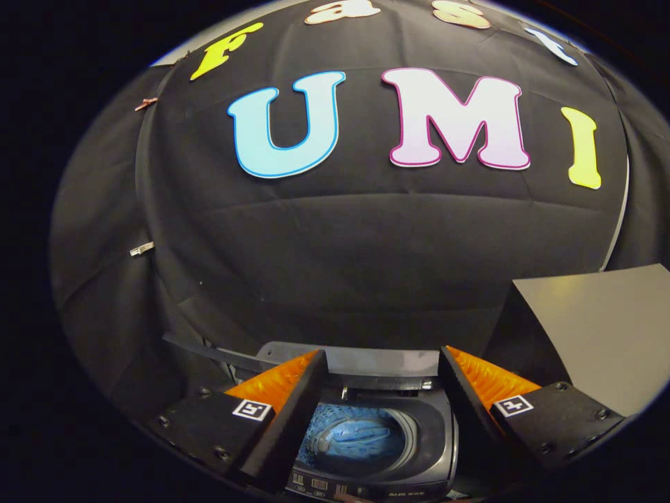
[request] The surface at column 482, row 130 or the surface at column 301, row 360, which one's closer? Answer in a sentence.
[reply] The nearer to the camera, of the surface at column 301, row 360 and the surface at column 482, row 130, is the surface at column 301, row 360.
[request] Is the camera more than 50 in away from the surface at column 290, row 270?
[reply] No.
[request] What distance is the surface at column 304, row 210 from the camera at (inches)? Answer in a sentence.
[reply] The z-distance from the camera to the surface at column 304, row 210 is 22.6 in.
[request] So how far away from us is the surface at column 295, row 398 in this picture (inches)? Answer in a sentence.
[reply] From the lens, the surface at column 295, row 398 is about 3.5 in away.
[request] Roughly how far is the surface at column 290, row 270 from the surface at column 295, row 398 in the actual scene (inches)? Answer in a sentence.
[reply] The estimated distance from the surface at column 295, row 398 to the surface at column 290, row 270 is 23.2 in.
